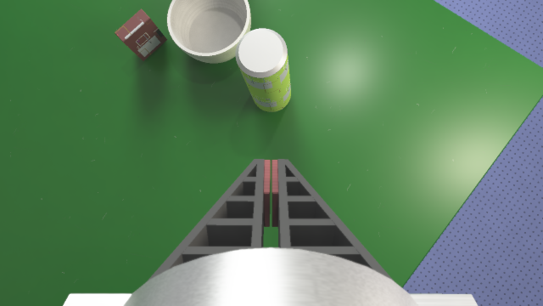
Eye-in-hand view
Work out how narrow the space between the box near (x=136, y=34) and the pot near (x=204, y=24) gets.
Approximately 0.7 inches.

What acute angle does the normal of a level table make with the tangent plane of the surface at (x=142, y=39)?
Approximately 0 deg.

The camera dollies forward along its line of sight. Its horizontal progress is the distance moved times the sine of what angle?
Approximately 10 deg.

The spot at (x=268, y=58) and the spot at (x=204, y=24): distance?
Approximately 8.1 inches.

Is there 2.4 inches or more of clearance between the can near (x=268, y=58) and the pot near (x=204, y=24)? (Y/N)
N.

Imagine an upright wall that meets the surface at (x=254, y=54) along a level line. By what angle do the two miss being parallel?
Approximately 90 deg.

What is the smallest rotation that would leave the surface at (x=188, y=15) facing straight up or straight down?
Approximately 71 deg.

